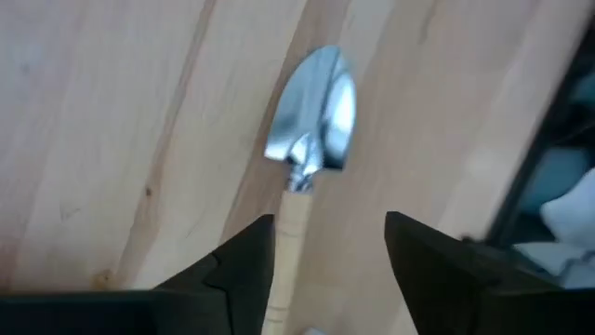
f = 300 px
Work out which of the wooden handle at 293,232 and the spot at pixel 121,33 is closer to the camera.

the spot at pixel 121,33

Depth to the small trowel at 311,121, please. A rough figure will do.

approx. 16 centimetres

i need the depth for the spot at pixel 396,109
A rough figure will do.

approx. 18 centimetres

need distance the small trowel at 311,121 to the spot at pixel 456,120
A rough figure will do.

approx. 10 centimetres

Need depth of the spot at pixel 70,198 from the camera. A rough figure will do.

approx. 15 centimetres

Let me know the depth of the spot at pixel 326,16. A rough figure will do.

approx. 16 centimetres

The spot at pixel 548,93 closer than 40 centimetres to the lens? Yes or no?

yes

Distance of the spot at pixel 326,16 relative to the wooden handle at 293,232? A rough figure will do.

approx. 12 centimetres

